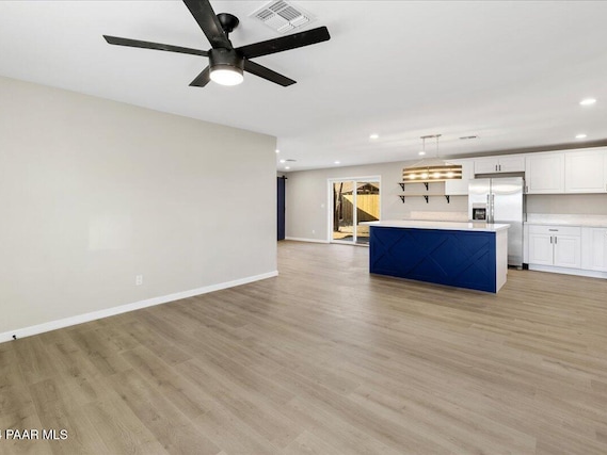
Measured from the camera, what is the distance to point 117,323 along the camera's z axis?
3506mm

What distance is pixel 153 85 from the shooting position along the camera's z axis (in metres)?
3.29

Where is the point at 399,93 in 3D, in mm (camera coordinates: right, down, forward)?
(1052, -1474, 3496)

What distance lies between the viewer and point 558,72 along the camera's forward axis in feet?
9.66

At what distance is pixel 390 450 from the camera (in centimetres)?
167

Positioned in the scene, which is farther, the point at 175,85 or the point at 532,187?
the point at 532,187

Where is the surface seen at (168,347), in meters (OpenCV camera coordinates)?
(-1.23, 1.09, 2.89)

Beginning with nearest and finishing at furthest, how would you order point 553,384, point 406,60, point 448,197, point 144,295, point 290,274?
point 553,384 → point 406,60 → point 144,295 → point 290,274 → point 448,197

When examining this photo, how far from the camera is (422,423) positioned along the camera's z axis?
1874 millimetres

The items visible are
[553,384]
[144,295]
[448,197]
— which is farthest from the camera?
[448,197]

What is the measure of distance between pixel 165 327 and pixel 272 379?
1.60 meters

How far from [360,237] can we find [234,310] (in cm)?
680

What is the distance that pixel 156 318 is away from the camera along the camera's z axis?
3667 millimetres

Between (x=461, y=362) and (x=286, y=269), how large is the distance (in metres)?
4.15

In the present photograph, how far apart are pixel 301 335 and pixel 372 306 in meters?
1.26

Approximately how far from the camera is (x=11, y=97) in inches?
121

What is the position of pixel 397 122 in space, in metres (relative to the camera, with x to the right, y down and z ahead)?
(1.37, -1.54, 4.64)

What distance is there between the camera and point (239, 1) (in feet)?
6.34

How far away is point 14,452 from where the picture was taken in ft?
5.51

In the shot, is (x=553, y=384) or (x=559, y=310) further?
(x=559, y=310)

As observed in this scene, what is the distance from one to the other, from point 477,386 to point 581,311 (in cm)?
259

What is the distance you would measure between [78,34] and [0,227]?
2021 mm

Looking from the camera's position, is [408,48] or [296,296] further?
[296,296]
